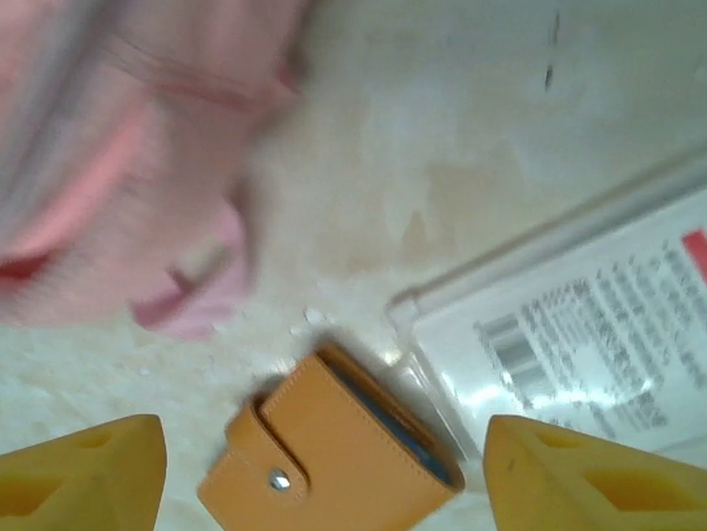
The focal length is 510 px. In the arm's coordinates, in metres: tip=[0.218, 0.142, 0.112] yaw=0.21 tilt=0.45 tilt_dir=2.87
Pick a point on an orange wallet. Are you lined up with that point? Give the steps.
Orange wallet: pixel (341, 475)
Where the gripper would land: (434, 280)
Gap right in the image ≈ -0.029 m
Gap up in the image ≈ -0.081 m
Image right, in the arm's axes = (cos(yaw), sin(yaw)) = (cos(0.21), sin(0.21)) = (0.978, 0.208)
Image up, in the arm's axes = (-sin(yaw), cos(yaw)) = (-0.208, 0.978)
Move = gap right × image right + gap up × image up = -0.029 × (0.978, 0.208) + (-0.081) × (-0.208, 0.978) = (-0.012, -0.085) m
Target = tip + move = (0.218, 0.142) + (-0.012, -0.085) = (0.206, 0.057) m
Distance to move = √((-0.012)² + (-0.085)²) = 0.086 m
Lined up (within 0.02 m)? 0.086 ≥ 0.02, so no
